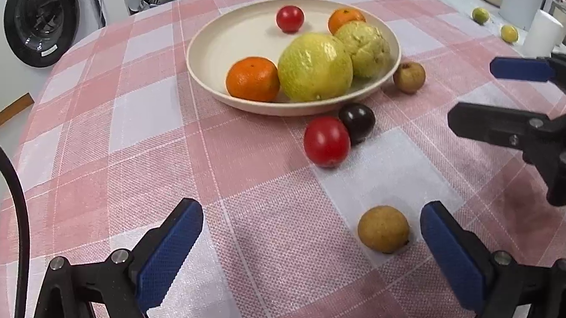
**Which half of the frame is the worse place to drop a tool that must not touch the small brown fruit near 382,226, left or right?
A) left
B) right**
B

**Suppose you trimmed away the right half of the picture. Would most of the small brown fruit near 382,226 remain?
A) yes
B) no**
B

